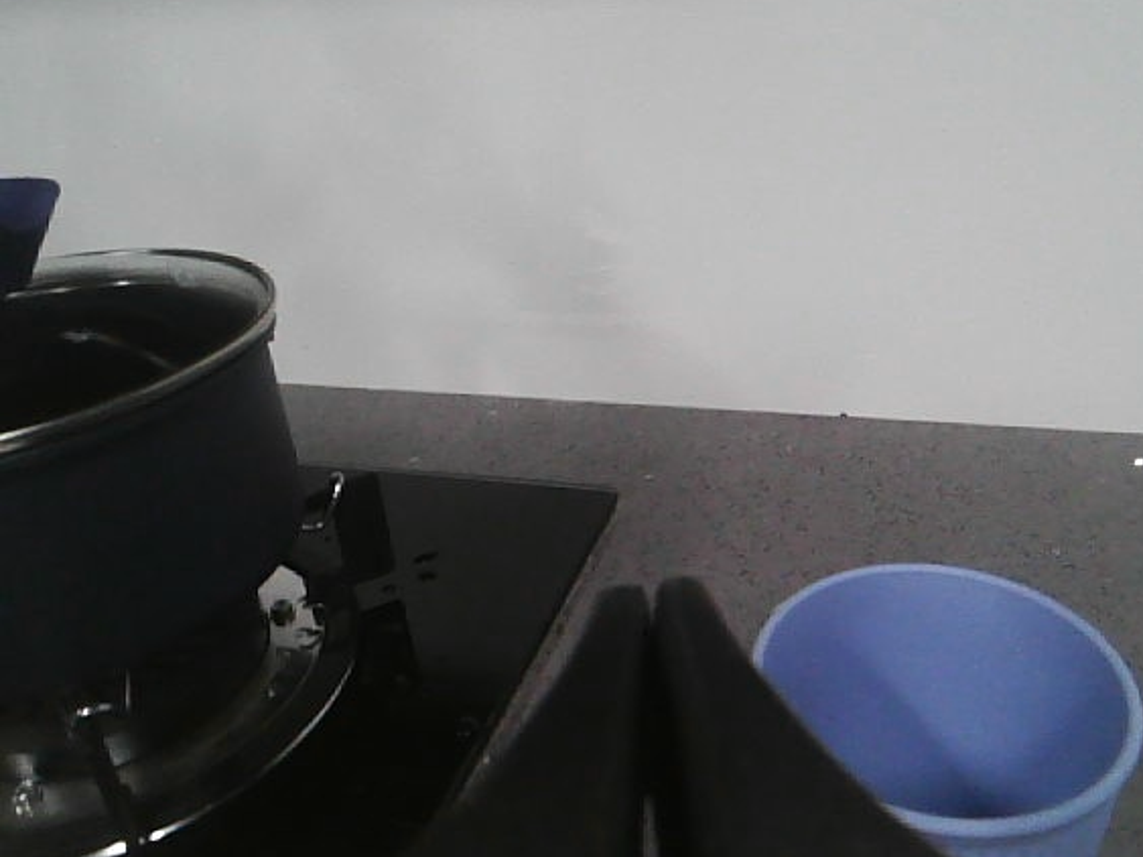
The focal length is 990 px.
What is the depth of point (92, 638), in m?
0.29
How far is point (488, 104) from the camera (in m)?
0.53
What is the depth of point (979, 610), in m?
0.25
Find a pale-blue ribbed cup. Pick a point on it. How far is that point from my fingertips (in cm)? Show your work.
Where the fingertips would meet: at (663, 657), depth ~ 11.7 cm
Pale-blue ribbed cup: at (955, 723), depth ~ 26.1 cm
Ahead = object depth - fingertip depth = 26.1 - 11.7 = 14.4 cm
Right of the fingertips ~ 7.7 cm
Down from the fingertips ~ 5.6 cm
Distance = sqrt(ahead**2 + right**2 + down**2) = sqrt(14.4**2 + 7.7**2 + 5.6**2) = 17.3 cm
